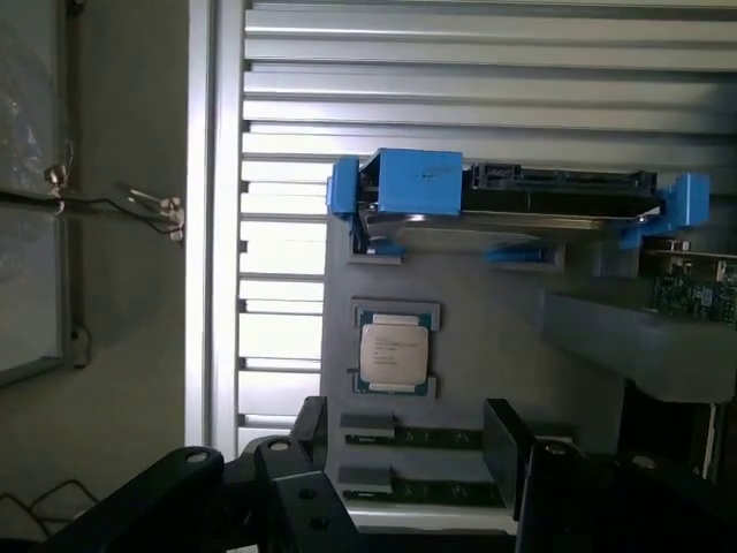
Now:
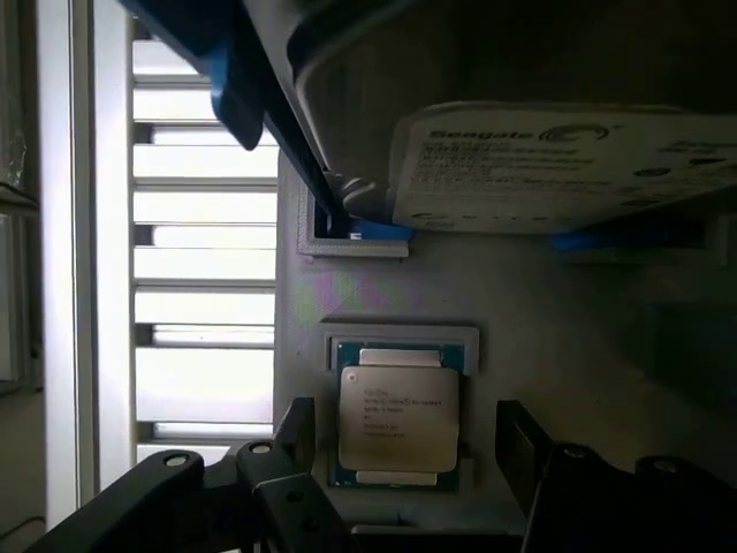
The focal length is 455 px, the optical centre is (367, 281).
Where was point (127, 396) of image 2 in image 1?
[233, 342]
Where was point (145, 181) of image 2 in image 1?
[247, 215]
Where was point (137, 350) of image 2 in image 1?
[240, 315]
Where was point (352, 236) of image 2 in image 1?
[369, 251]
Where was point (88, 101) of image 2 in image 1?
[213, 167]
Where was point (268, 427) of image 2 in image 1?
[317, 362]
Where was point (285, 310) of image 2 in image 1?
[330, 291]
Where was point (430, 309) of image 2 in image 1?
[413, 293]
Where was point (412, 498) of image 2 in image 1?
[401, 402]
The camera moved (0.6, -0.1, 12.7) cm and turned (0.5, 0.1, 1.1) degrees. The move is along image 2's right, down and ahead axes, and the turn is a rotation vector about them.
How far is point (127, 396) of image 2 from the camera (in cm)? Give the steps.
In image 1: (233, 342)
Lens distortion: small
Corrected for the turn = (233, 342) rotated by (-0.5, -0.1, -1.1) degrees = (233, 349)
Shift in x = 233 - 127 = 106 px
Pixels from centre = 233 - 367 = -134 px
Depth = (focal length × move right - pixels from centre × move ahead) / shift = (455 × 0.6 - (-134) × 12.7) / 106 = (273 - (-1701.8)) / 106 = 1974.8 / 106 = 18.6 cm
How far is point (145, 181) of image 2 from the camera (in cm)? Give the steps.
In image 1: (247, 215)
Lens distortion: small
Corrected for the turn = (247, 215) rotated by (-0.5, -0.1, -1.1) degrees = (245, 221)
Shift in x = 245 - 145 = 100 px
Pixels from centre = 245 - 367 = -122 px
Depth = (focal length × move right - pixels from centre × move ahead) / shift = (455 × 0.6 - (-122) × 12.7) / 100 = (273 - (-1549.4)) / 100 = 1822.4 / 100 = 18.2 cm
